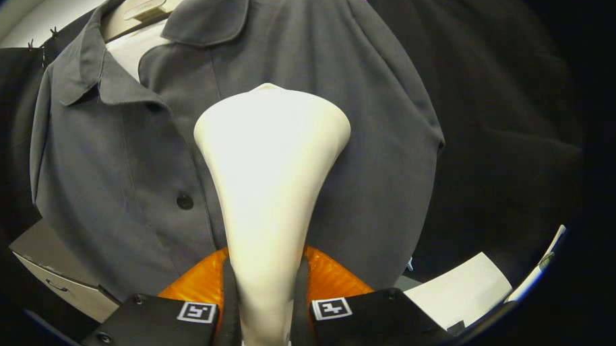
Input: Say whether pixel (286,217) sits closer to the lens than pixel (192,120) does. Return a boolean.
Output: true
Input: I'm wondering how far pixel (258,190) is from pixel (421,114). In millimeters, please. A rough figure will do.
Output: about 147 mm
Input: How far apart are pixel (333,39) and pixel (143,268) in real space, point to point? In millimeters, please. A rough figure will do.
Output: about 312 mm
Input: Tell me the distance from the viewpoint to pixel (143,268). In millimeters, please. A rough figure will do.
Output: about 160 mm
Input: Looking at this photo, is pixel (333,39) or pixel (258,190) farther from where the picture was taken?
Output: pixel (333,39)
